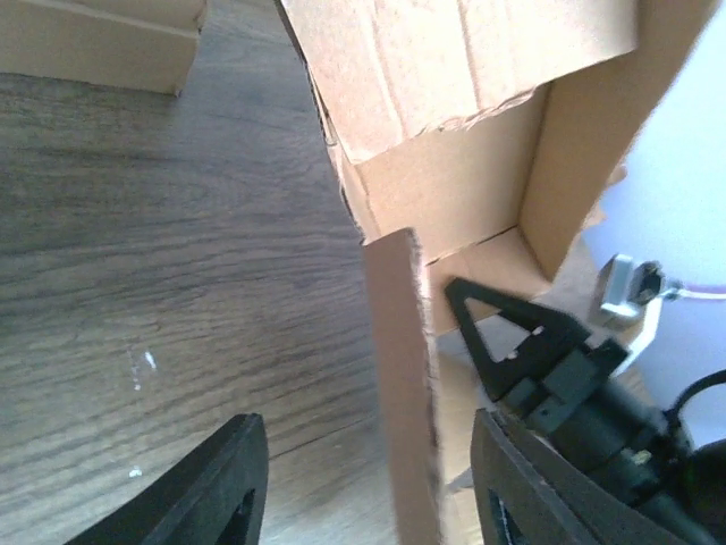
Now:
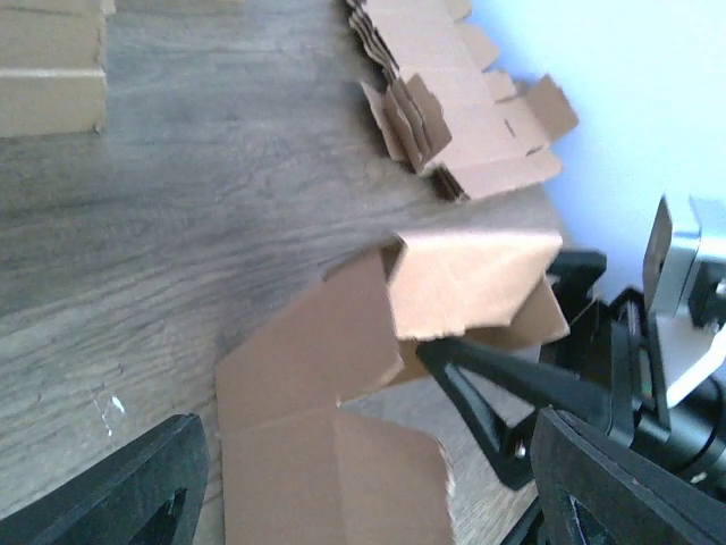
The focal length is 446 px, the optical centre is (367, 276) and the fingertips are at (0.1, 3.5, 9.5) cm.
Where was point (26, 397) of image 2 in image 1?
[63, 334]
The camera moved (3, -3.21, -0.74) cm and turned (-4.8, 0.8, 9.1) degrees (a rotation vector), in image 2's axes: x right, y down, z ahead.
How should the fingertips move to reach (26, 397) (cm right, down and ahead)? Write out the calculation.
In image 1: (63, 334)
Lens distortion: small
Without the rotation = (63, 334) rotated by (4.8, -0.8, -9.1) degrees = (68, 344)
Disparity in y = 344 - 397 = -53 px
Pixels from centre = 344 - 276 = 68 px
Depth = (focal length · move down - pixels from centre · move ahead) / disparity = (446 · (-3.21) - 68 · (-0.74)) / (-53) = (-1431.66 - (-50.32)) / (-53) = -1381.34 / (-53) = 26.1 cm
Right of the camera ≈ -20.3 cm
Down from the camera ≈ 7.2 cm
From the fingertips = (right, down, depth) - fingertips = (-20.3, 7.2, 26.1) - (0.1, 3.5, 9.5) = (-20.4, 3.7, 16.6) cm
Between the fingers? no
